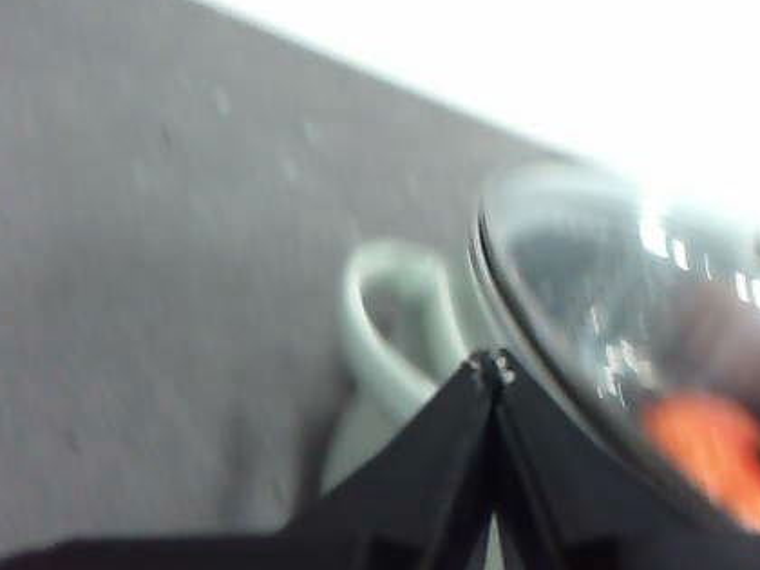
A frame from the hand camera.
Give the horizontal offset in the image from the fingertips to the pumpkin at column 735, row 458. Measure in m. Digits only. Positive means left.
-0.084
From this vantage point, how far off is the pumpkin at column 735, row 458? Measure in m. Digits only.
0.282
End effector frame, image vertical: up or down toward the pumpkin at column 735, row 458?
down
